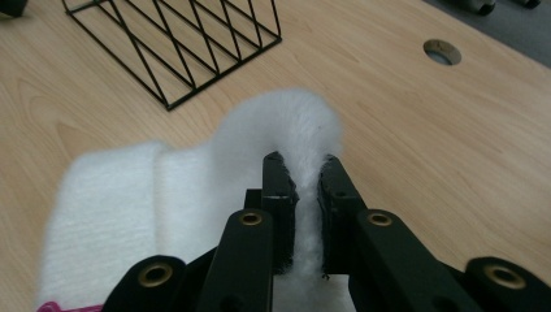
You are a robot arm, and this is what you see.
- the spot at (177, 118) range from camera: 263 mm
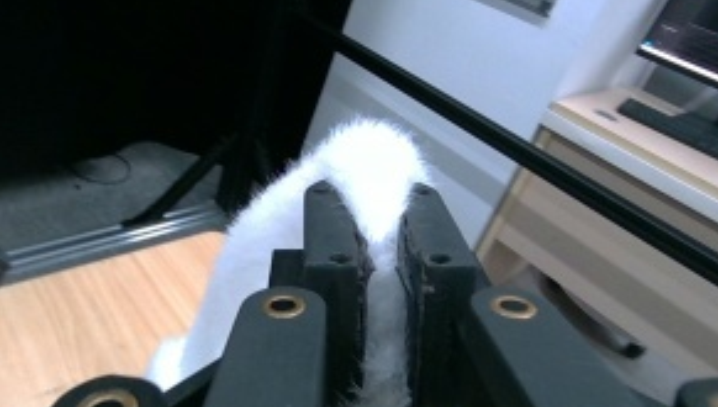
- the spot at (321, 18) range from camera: 1387 mm
